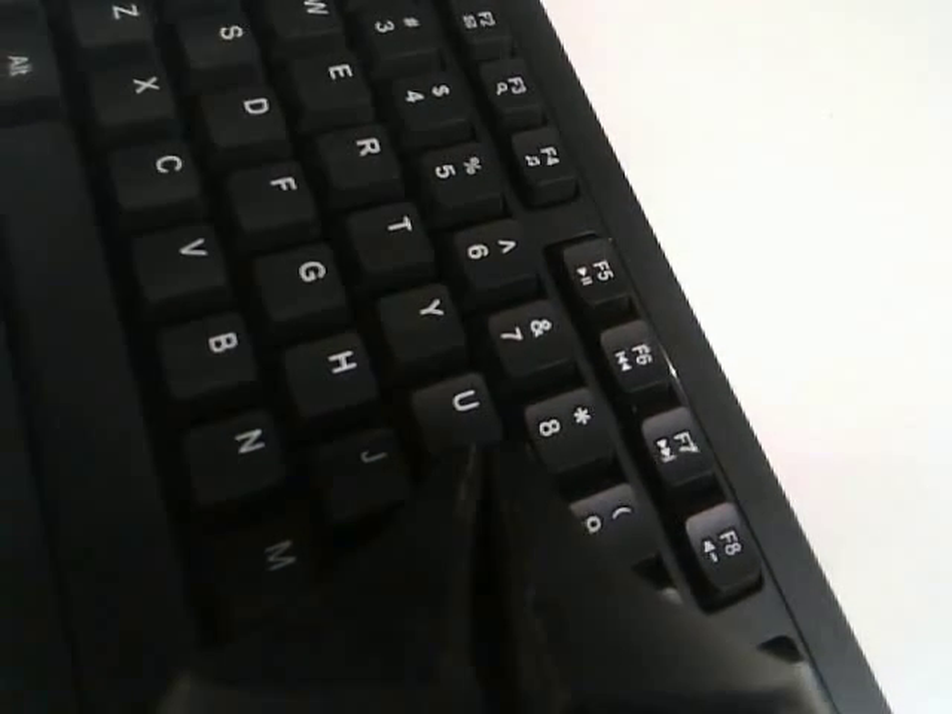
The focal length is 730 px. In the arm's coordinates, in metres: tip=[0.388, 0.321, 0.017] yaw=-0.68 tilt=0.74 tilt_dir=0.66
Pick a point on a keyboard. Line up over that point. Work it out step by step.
Keyboard: pixel (329, 244)
Spot straight below the gripper: (473, 537)
Offset right in the picture ~ -0.028 m
Offset up in the picture ~ 0.056 m
Picture right, in the arm's axes = (cos(yaw), sin(yaw)) = (cos(-0.68), sin(-0.68)) = (0.778, -0.629)
Picture up, in the arm's axes = (-sin(yaw), cos(yaw)) = (0.629, 0.778)
Move = offset right * picture right + offset up * picture up = -0.028 * (0.778, -0.629) + 0.056 * (0.629, 0.778) = (0.013, 0.061) m
Goal = tip + move = (0.388, 0.321) + (0.013, 0.061) = (0.401, 0.382) m
Length of the move = sqrt(0.013**2 + 0.061**2) = 0.062 m
Already lined up (within 0.02 m)? 0.062 >= 0.02, so no
